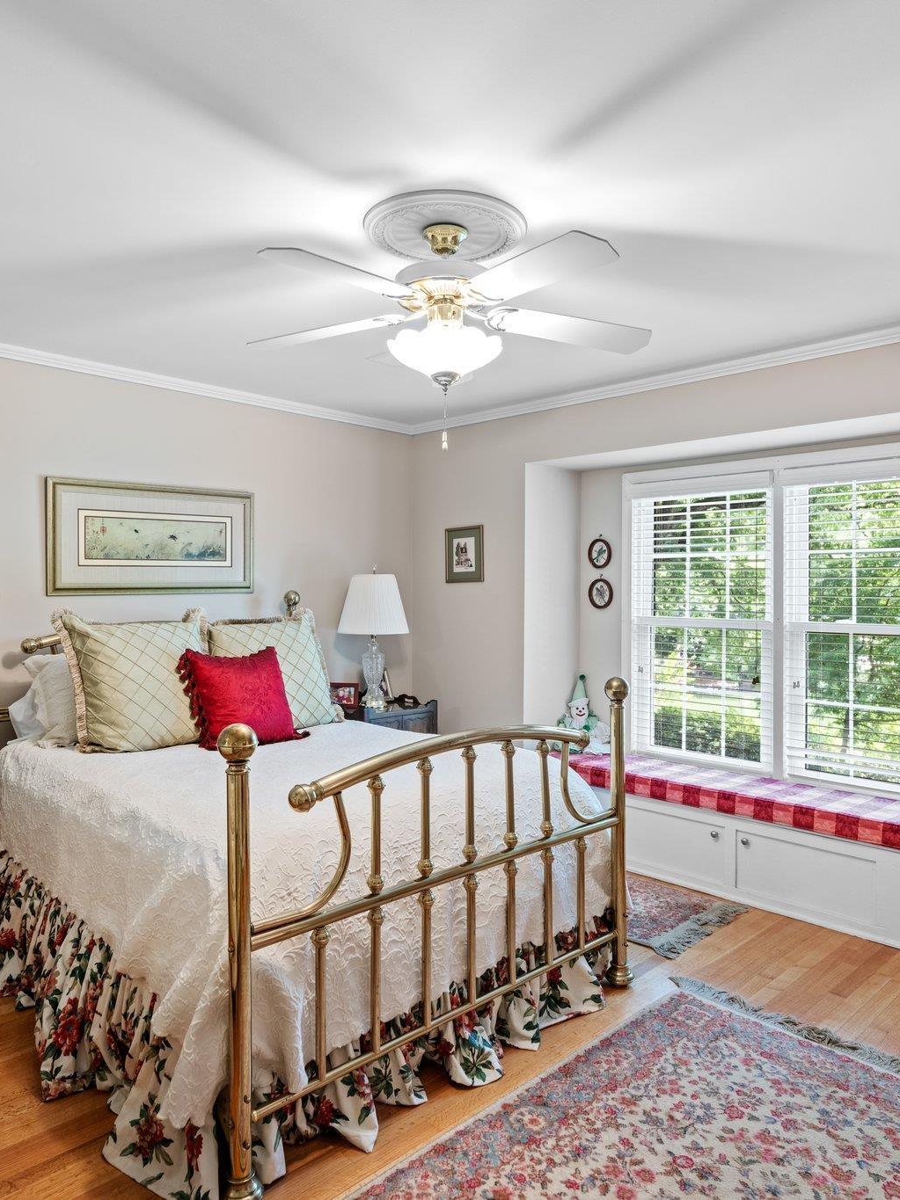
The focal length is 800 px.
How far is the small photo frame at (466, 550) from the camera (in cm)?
480.2
